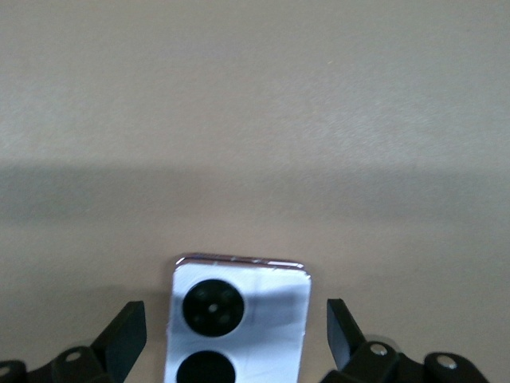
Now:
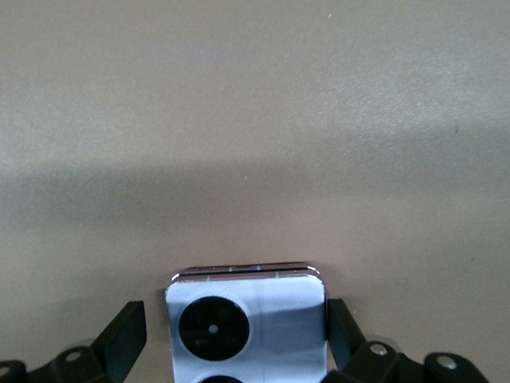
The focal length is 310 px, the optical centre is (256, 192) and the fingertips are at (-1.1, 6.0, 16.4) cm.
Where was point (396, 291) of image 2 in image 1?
[370, 290]
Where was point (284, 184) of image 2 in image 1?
[277, 194]
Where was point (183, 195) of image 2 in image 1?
[188, 194]
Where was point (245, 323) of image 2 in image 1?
[241, 305]
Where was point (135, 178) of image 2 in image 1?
[141, 175]
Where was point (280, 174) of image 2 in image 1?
[275, 185]
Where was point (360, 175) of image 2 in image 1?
[339, 193]
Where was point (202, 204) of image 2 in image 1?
[205, 203]
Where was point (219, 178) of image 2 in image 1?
[222, 182]
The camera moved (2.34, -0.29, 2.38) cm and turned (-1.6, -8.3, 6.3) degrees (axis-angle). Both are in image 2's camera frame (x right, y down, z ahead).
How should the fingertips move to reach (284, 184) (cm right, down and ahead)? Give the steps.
Same point in image 1: (277, 194)
Lens distortion: small
Without the rotation = (277, 194) rotated by (1.6, 8.3, -6.3) degrees = (322, 180)
Shift in x = 322 - 284 = 38 px
Pixels from centre = 322 - 256 = 66 px
Depth = (focal length * move right - pixels from centre * move ahead) / shift = (310 * 2.34 - 66 * 2.38) / 38 = (725.4 - 157.08) / 38 = 568.32 / 38 = 15.0 cm
Right of the camera = (x - centre x) * depth / focal length = (284 - 256) * 15.0 / 310 = 1.4 cm
Down from the camera = (y - centre y) * depth / focal length = (184 - 192) * 15.0 / 310 = -0.4 cm
From the fingertips = (right, down, depth) - fingertips = (1.4, -0.4, 15.0) - (-1.1, 6.0, 16.4) = (2.5, -6.4, -1.4) cm
Is that point where the fingertips would close? no
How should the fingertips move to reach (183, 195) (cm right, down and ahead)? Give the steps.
Same point in image 1: (188, 194)
Lens distortion: small
Without the rotation = (188, 194) rotated by (1.6, 8.3, -6.3) degrees = (234, 190)
Shift in x = 234 - 183 = 51 px
Pixels from centre = 234 - 256 = -22 px
Depth = (focal length * move right - pixels from centre * move ahead) / shift = (310 * 2.34 - (-22) * 2.38) / 51 = (725.4 - (-52.36)) / 51 = 777.76 / 51 = 15.3 cm
Right of the camera = (x - centre x) * depth / focal length = (183 - 256) * 15.3 / 310 = -3.6 cm
Down from the camera = (y - centre y) * depth / focal length = (195 - 192) * 15.3 / 310 = 0.1 cm
From the fingertips = (right, down, depth) - fingertips = (-3.6, 0.1, 15.3) - (-1.1, 6.0, 16.4) = (-2.5, -5.9, -1.1) cm
Is that point where the fingertips would close? no
